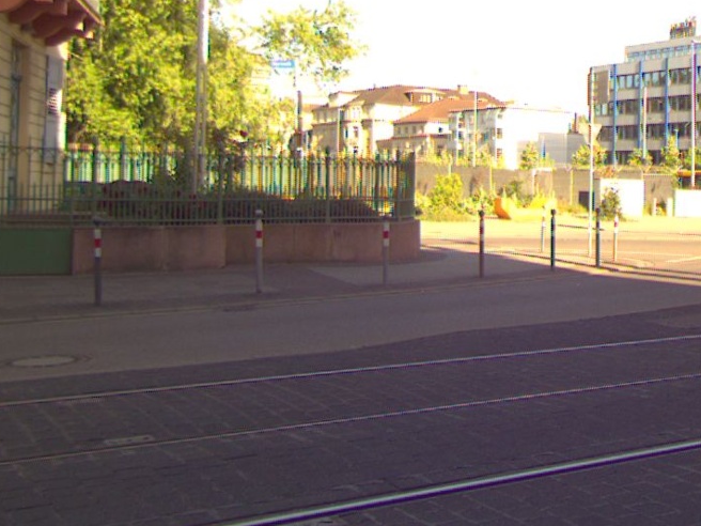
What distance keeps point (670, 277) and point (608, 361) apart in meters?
7.37

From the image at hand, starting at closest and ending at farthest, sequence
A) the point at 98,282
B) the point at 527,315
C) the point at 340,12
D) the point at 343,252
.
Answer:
the point at 527,315 → the point at 98,282 → the point at 343,252 → the point at 340,12

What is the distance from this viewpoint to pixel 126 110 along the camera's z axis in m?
57.2

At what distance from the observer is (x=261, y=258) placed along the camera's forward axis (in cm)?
1707

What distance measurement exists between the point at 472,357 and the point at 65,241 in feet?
30.0

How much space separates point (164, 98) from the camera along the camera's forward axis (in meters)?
58.5

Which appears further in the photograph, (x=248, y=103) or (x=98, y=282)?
(x=248, y=103)

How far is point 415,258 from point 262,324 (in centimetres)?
734

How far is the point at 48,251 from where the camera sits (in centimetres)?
1581

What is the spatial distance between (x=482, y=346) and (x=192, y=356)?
228 centimetres

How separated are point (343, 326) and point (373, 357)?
2.06 metres

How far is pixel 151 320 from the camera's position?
11.1 metres

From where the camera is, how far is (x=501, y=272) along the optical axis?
15978mm

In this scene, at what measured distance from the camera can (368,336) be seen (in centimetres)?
913

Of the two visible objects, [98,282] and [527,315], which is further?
[98,282]

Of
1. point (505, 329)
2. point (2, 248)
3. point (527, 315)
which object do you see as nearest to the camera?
point (505, 329)

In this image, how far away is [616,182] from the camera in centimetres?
5414

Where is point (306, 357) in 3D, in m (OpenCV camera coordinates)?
(-0.31, 0.69, 8.37)

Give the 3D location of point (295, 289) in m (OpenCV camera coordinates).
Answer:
(-0.65, 0.31, 13.82)

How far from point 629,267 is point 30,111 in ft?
38.7

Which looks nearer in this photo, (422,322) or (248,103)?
(422,322)

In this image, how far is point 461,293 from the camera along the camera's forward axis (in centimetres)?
1320

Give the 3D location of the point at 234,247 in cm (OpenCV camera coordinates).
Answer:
(-175, -25, 1722)
